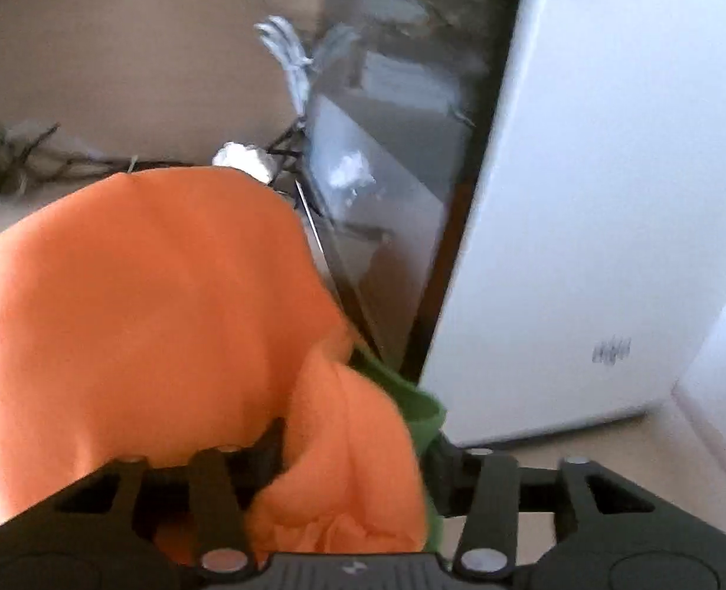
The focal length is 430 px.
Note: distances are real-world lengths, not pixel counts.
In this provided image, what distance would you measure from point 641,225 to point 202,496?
20.0cm

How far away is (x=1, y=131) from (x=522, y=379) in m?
0.632

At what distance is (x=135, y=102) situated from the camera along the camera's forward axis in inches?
17.69

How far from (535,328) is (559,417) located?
0.303 feet

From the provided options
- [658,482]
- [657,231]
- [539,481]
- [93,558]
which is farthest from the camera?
[658,482]

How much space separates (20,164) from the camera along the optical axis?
0.409 metres

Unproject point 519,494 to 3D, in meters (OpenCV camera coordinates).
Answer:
(0.030, 0.037, 0.073)

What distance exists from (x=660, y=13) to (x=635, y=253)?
0.113 m

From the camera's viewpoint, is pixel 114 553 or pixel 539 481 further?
pixel 539 481

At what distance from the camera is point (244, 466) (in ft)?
0.279

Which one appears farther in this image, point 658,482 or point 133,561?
point 658,482

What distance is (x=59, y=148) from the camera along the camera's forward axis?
43.3cm

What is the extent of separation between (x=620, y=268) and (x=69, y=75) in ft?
1.898

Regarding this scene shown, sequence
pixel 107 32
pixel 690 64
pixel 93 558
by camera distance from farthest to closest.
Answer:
pixel 107 32 → pixel 690 64 → pixel 93 558

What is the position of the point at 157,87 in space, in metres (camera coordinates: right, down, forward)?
(-0.245, -0.255, 0.450)

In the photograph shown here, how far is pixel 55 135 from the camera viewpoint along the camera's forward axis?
1.393ft

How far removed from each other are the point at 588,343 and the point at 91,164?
0.559 meters

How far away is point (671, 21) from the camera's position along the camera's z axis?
114 millimetres

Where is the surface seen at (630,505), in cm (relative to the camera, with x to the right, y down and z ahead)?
(5.1, 3.9, 6.5)

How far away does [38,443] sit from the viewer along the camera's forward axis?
71mm

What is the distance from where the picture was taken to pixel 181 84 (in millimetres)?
459

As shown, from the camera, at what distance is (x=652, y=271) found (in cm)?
19.3

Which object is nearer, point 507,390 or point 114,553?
point 114,553
